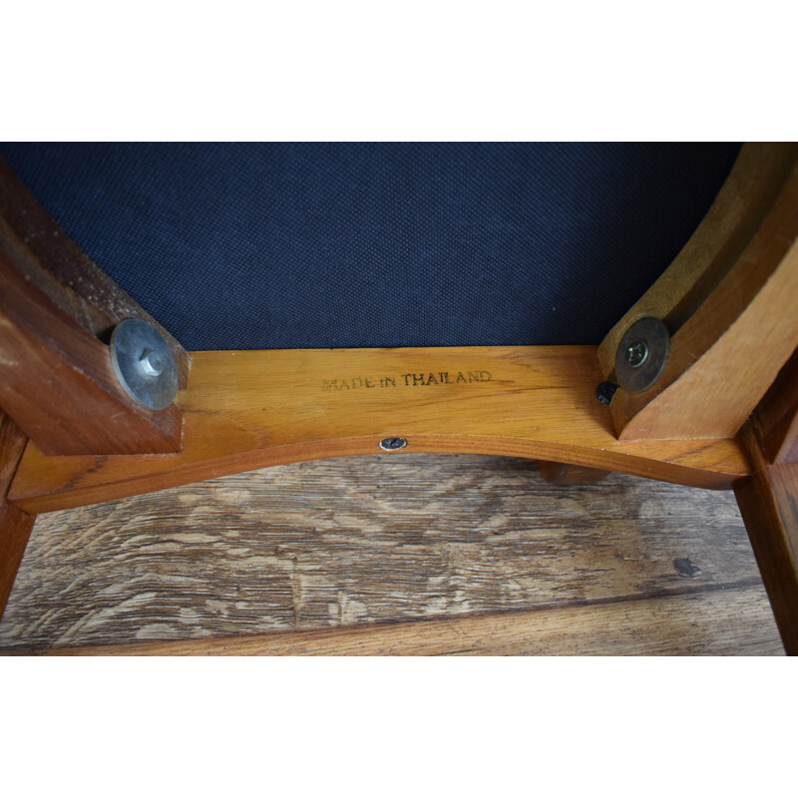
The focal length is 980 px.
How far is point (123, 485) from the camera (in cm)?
39.9
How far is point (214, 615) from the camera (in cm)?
43.0
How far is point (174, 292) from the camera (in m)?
0.400
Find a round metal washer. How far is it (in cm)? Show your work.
Position in the image: (144, 364)
Edge pixels: (124, 321), (164, 407)
Span in pixels = sqrt((164 - 124)^2 + (407 - 321)^2) = 95 px
True span: about 3.7 cm
Depth = focal length * true span / span in pixels = 980 * 3.7 / 95 = 38.2 cm
